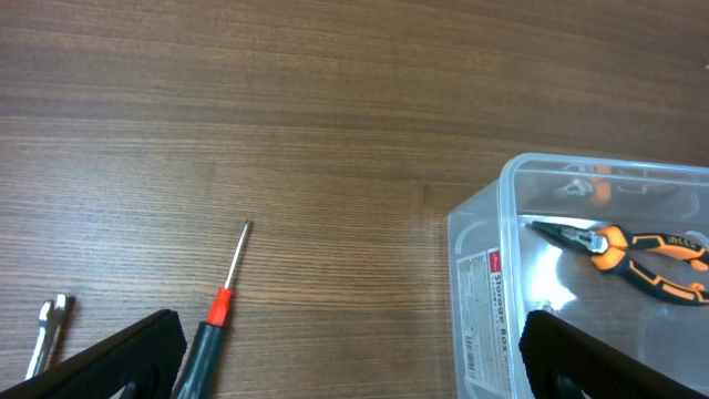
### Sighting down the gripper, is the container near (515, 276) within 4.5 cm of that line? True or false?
false

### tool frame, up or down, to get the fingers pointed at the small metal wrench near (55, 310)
down

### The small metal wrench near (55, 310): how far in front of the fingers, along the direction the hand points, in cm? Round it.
about 10 cm

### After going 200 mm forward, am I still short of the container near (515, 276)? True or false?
false

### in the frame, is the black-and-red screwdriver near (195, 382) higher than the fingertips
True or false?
false

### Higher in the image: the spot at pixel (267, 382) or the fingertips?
the fingertips

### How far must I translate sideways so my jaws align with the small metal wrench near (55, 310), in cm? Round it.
left: 19 cm

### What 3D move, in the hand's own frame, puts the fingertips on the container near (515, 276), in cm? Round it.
right: 9 cm, down: 5 cm, forward: 8 cm

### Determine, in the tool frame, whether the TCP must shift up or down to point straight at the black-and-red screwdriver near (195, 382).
down

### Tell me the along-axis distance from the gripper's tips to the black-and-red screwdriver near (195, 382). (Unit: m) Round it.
about 0.07 m

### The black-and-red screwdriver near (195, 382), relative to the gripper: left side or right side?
left

